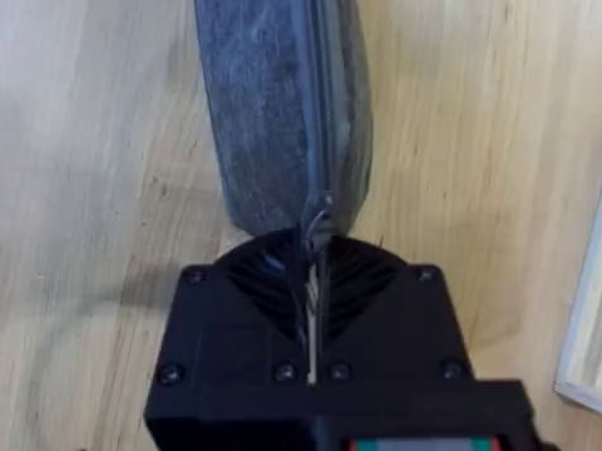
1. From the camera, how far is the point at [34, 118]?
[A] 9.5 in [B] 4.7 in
A
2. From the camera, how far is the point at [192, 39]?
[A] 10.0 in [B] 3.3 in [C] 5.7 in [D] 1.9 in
A
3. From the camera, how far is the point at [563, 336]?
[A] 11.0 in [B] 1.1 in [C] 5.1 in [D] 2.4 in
A
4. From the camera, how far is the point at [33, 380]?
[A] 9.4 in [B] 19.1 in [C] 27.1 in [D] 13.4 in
A
